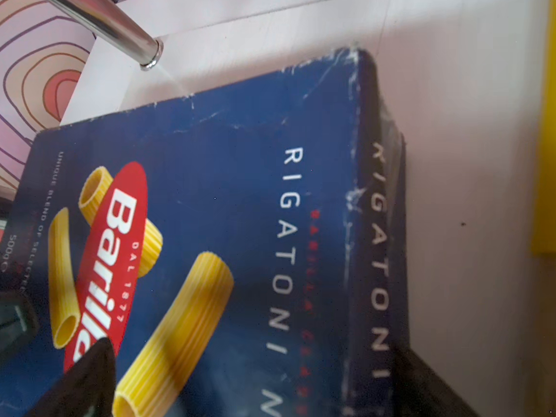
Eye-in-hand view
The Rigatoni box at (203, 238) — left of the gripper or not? Yes.
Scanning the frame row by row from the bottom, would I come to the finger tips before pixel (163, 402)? No.
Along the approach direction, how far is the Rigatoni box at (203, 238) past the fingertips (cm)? About 2.5 cm.
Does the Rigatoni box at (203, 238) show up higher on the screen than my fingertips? Yes.
